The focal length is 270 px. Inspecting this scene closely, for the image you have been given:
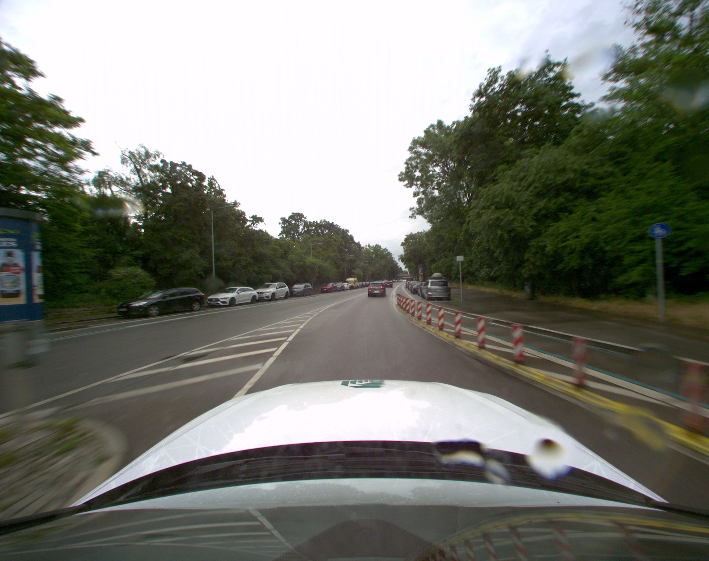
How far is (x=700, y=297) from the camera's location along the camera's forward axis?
24.3ft

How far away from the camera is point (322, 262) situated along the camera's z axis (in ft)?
156

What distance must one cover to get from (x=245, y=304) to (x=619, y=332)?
69.9 feet

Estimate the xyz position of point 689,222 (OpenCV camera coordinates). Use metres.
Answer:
(10.11, -1.70, 8.14)

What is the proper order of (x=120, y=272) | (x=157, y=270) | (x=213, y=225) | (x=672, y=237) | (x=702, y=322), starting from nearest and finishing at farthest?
(x=702, y=322) → (x=672, y=237) → (x=120, y=272) → (x=157, y=270) → (x=213, y=225)

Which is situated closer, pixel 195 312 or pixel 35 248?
pixel 35 248

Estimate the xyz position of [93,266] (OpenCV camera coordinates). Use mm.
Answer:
(-16710, -801, 16696)

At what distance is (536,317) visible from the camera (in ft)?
29.6

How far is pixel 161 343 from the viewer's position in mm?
7016

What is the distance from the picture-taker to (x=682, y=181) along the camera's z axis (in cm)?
832

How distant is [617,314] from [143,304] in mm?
20308

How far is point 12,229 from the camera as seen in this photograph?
9091mm

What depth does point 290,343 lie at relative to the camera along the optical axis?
258 inches

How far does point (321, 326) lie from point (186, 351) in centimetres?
395

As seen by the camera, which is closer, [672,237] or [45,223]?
[672,237]

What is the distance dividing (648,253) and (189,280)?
1037 inches

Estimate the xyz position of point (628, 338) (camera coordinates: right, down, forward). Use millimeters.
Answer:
(5979, 1318, 5899)

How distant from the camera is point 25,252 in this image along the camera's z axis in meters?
9.36

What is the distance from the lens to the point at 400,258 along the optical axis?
65462 millimetres

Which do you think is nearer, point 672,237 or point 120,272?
point 672,237

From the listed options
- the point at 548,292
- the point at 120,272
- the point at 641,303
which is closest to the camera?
the point at 641,303

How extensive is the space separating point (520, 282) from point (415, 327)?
13.2 meters

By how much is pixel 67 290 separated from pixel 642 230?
2654 cm
